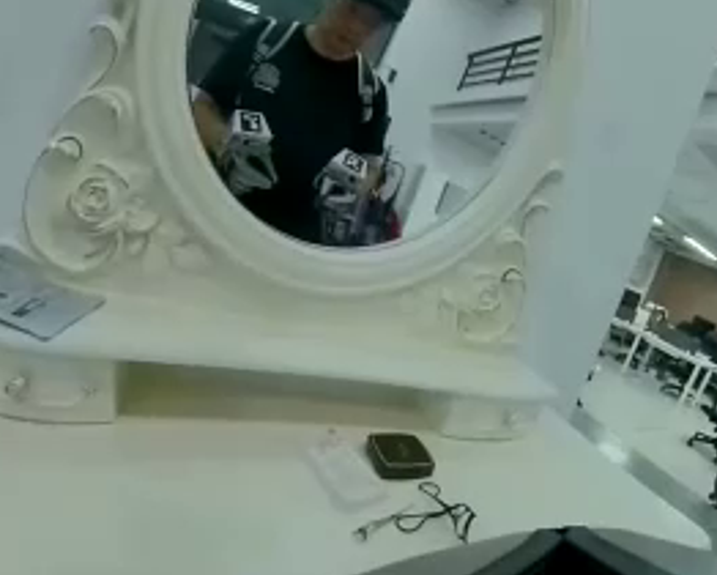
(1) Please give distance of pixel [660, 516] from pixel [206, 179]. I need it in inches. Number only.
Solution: 28.1
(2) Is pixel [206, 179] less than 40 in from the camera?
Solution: yep
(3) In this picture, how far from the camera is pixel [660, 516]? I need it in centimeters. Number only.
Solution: 40.9
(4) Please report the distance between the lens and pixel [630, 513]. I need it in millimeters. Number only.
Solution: 415
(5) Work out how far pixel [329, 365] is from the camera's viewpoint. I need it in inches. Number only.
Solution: 18.5
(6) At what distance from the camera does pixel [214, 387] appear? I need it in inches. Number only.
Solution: 21.4
